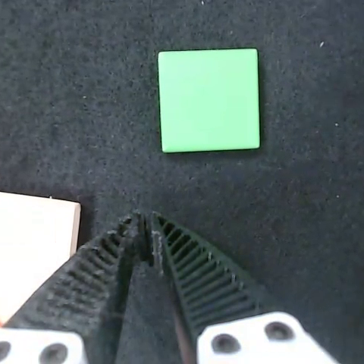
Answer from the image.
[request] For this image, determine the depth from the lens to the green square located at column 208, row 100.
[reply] approx. 4.9 inches
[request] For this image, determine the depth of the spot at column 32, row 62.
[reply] approx. 5.1 inches
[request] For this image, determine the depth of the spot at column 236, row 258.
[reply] approx. 5.4 inches
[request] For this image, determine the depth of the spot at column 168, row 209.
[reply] approx. 5.3 inches
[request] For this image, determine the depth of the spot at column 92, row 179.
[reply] approx. 5.3 inches
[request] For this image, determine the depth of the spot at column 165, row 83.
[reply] approx. 4.9 inches
